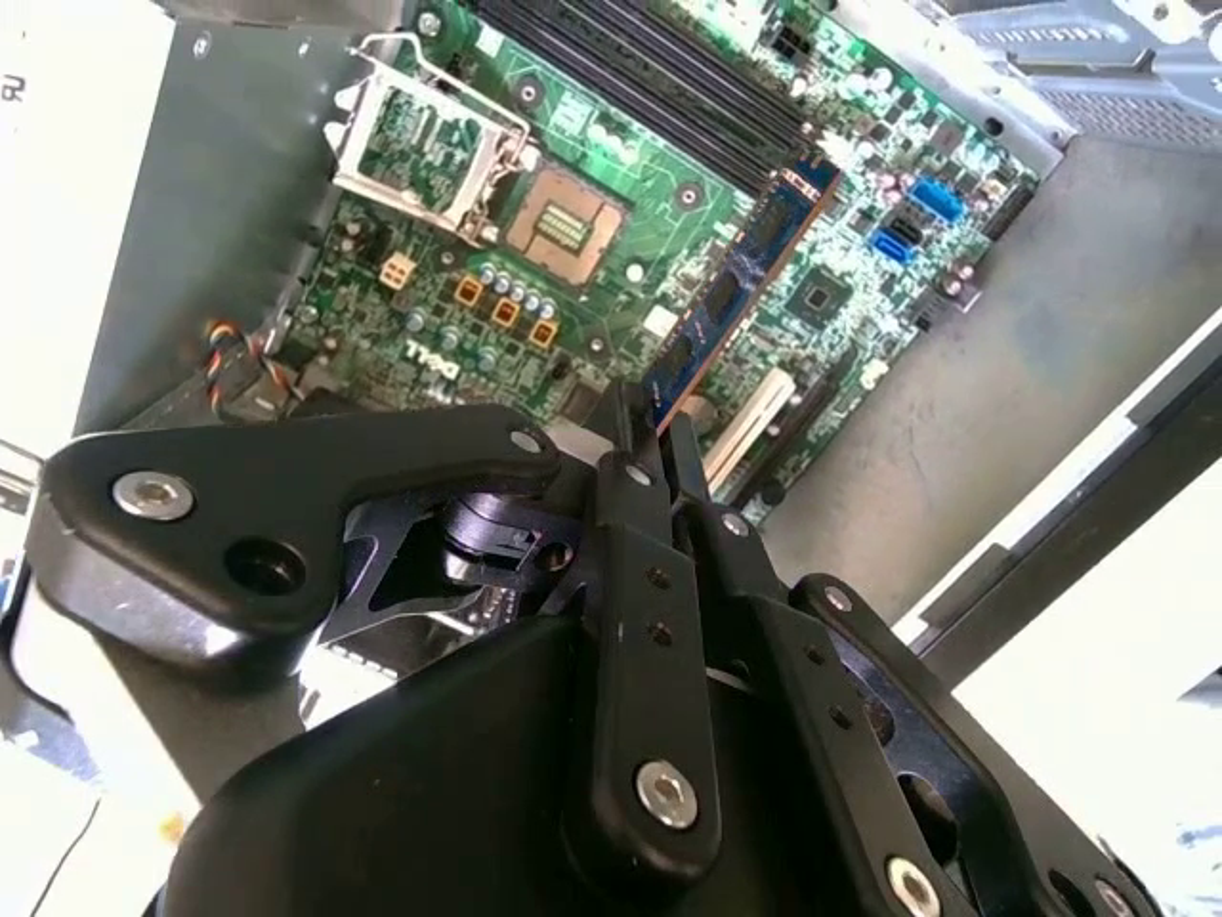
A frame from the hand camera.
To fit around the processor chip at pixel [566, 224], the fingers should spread 1.5 in.
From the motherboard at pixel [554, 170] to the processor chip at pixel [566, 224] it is 0.9 in.
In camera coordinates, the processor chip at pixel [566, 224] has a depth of 12.5 in.
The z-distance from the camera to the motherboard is 12.0 in.
